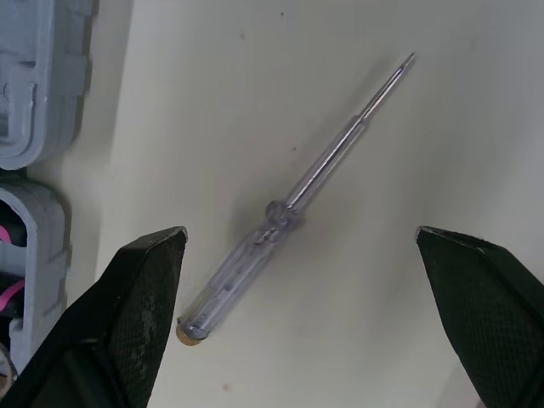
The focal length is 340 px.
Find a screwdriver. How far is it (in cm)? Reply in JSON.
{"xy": [289, 208], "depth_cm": 12.2}
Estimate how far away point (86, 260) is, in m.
0.14
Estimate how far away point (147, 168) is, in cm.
12.6
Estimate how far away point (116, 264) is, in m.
0.07
